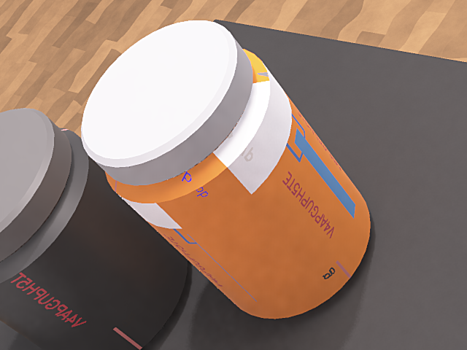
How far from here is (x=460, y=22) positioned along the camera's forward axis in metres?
1.78

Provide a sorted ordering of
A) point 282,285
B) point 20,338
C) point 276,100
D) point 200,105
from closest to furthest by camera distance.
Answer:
point 200,105 → point 276,100 → point 282,285 → point 20,338

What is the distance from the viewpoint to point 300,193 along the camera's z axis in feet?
1.07

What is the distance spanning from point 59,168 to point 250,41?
17.9cm

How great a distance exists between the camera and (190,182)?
0.995 ft

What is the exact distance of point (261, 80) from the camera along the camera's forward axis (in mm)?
316

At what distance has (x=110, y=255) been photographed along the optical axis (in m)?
0.37

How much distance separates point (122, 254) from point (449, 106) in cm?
15.5

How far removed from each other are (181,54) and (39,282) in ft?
0.36

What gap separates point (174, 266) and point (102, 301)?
0.04m

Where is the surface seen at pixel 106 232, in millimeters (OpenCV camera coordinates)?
(-52, 23, 366)

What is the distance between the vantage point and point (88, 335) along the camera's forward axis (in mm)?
380

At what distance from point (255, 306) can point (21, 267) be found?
94mm

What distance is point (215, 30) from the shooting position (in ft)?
1.04

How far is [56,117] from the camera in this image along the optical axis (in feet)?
7.70

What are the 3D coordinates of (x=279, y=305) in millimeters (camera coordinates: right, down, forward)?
(18, 52, 357)

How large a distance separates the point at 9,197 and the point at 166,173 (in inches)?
3.05

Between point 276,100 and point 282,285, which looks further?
point 282,285

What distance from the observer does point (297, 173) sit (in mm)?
324

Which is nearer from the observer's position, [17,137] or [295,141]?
[295,141]

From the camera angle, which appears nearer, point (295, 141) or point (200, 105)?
point (200, 105)

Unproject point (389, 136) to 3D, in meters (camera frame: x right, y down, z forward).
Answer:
(0.069, -0.017, 0.401)

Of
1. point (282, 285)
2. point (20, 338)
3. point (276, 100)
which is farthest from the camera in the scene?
point (20, 338)
